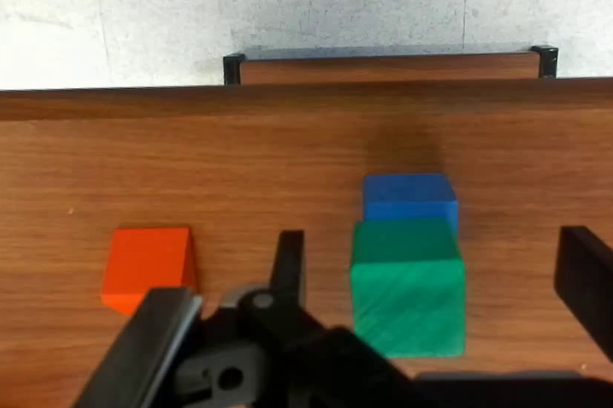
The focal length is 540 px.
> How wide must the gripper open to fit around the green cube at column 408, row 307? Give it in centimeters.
I'd say 3.1 cm.
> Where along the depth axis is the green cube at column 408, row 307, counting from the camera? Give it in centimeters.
The green cube at column 408, row 307 sits about 15.1 cm away.
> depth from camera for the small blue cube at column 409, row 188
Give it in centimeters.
18.2 cm from the camera.
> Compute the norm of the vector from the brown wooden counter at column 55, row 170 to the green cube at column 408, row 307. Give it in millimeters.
145 mm or so.
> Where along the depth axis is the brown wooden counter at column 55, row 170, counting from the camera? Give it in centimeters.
It's about 20.6 cm away.
